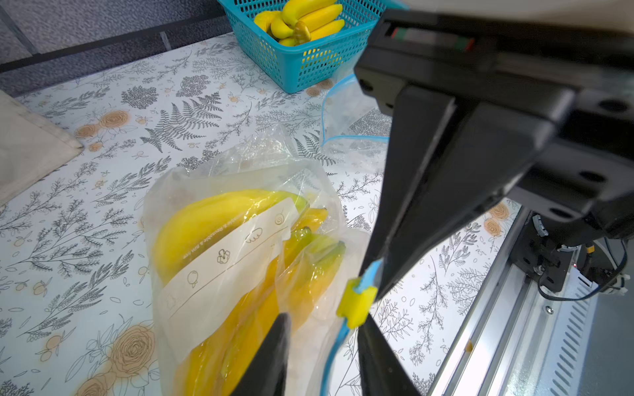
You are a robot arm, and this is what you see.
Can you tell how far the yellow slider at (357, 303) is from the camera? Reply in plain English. Roughly 0.085 meters.
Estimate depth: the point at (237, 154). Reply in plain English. It's about 0.364 meters away.
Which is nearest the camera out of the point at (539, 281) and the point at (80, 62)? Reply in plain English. The point at (539, 281) is the nearer one.
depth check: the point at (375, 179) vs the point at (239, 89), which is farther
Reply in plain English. I think the point at (239, 89).
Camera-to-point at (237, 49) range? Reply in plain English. Somewhere near 0.512 meters.
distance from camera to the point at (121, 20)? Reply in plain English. 0.427 meters from the camera.
